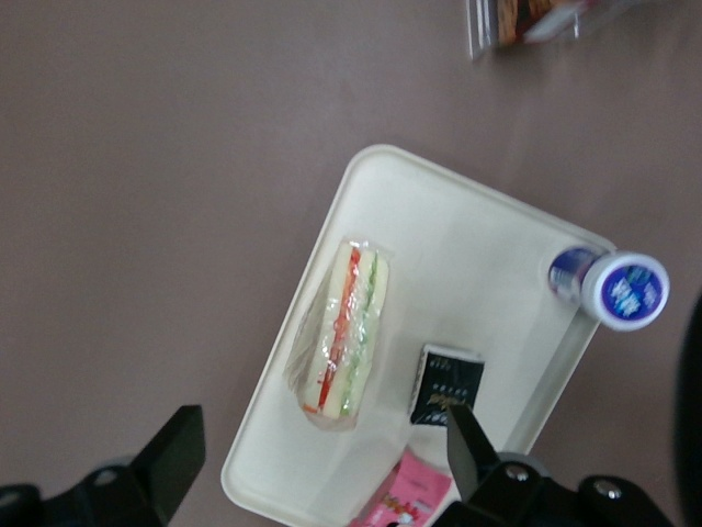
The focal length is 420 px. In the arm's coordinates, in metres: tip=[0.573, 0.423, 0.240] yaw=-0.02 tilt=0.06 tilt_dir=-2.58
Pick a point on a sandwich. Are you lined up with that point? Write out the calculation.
Sandwich: pixel (341, 335)
Spot straight below the gripper: (357, 287)
Gap right in the image ≈ -0.011 m
Gap up in the image ≈ -0.030 m
Image right, in the arm's axes = (cos(yaw), sin(yaw)) = (cos(-0.02), sin(-0.02)) = (1.000, -0.020)
Image up, in the arm's axes = (-sin(yaw), cos(yaw)) = (0.020, 1.000)
Move = gap right * image right + gap up * image up = -0.011 * (1.000, -0.020) + (-0.030) * (0.020, 1.000) = (-0.012, -0.030) m
New position = tip + move = (0.573, 0.423) + (-0.012, -0.030) = (0.561, 0.393) m
Distance to move = sqrt((-0.012)^2 + (-0.030)^2) = 0.032 m
Lined up (within 0.02 m)? 0.032 >= 0.02, so no
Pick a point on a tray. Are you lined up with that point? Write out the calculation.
Tray: pixel (461, 253)
Spot straight below the gripper: (357, 287)
Gap right in the image ≈ 0.093 m
Gap up in the image ≈ 0.024 m
Image right, in the arm's axes = (cos(yaw), sin(yaw)) = (cos(-0.02), sin(-0.02)) = (1.000, -0.020)
Image up, in the arm's axes = (-sin(yaw), cos(yaw)) = (0.020, 1.000)
Move = gap right * image right + gap up * image up = 0.093 * (1.000, -0.020) + 0.024 * (0.020, 1.000) = (0.093, 0.022) m
New position = tip + move = (0.573, 0.423) + (0.093, 0.022) = (0.666, 0.445) m
Distance to move = sqrt(0.093^2 + 0.022^2) = 0.096 m
Lined up (within 0.02 m)? 0.096 >= 0.02, so no
